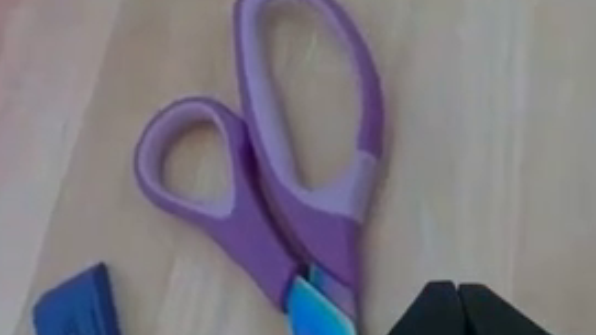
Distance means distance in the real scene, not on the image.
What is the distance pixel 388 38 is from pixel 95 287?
0.106 meters

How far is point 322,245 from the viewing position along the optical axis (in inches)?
6.90

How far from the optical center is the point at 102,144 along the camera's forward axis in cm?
23.0

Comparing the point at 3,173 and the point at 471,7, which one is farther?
the point at 3,173

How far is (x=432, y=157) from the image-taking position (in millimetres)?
182

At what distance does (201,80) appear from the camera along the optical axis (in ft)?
0.737

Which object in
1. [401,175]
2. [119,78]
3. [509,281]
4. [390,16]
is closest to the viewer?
[509,281]

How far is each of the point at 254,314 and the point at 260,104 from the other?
57mm

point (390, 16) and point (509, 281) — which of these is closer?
point (509, 281)

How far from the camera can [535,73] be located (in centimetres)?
17.9

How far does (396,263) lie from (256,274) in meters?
0.035

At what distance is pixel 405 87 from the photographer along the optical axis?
0.635 feet

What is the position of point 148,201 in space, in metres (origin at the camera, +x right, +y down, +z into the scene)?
(-0.042, 0.010, 0.213)

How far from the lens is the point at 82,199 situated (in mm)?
224

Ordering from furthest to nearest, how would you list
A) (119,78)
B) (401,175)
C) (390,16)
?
(119,78) → (390,16) → (401,175)

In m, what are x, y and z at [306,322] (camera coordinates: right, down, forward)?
(0.003, 0.037, 0.170)

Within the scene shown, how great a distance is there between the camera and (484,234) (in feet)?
0.549

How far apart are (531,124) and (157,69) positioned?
0.120 meters

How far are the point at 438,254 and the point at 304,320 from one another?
3.6 centimetres

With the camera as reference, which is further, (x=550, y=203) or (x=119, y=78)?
(x=119, y=78)

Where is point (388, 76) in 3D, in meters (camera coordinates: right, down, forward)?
(0.026, -0.025, 0.198)

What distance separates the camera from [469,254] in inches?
6.57
